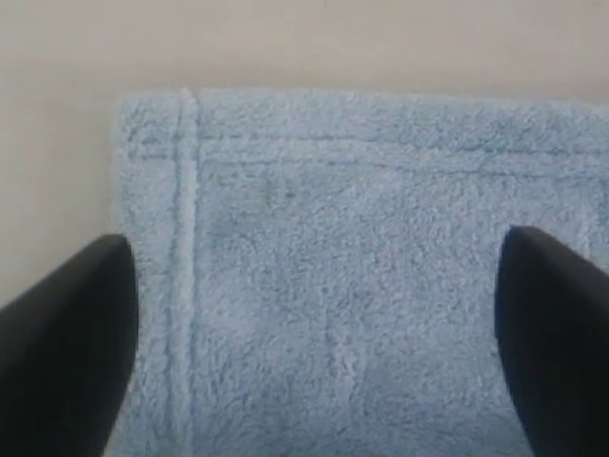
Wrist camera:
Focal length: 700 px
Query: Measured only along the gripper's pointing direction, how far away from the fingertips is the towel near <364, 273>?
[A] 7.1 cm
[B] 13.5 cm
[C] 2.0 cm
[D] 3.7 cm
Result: [A] 7.1 cm
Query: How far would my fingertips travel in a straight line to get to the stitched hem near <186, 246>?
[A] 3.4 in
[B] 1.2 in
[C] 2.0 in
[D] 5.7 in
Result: [A] 3.4 in
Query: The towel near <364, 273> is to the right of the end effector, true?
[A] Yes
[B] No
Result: [A] Yes
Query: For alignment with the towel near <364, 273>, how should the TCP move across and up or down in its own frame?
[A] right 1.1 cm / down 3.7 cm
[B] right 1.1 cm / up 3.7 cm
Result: [A] right 1.1 cm / down 3.7 cm
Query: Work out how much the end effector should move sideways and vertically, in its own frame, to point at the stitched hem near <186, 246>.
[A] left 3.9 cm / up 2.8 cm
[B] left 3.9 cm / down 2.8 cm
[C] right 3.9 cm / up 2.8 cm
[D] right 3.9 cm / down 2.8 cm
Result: [B] left 3.9 cm / down 2.8 cm
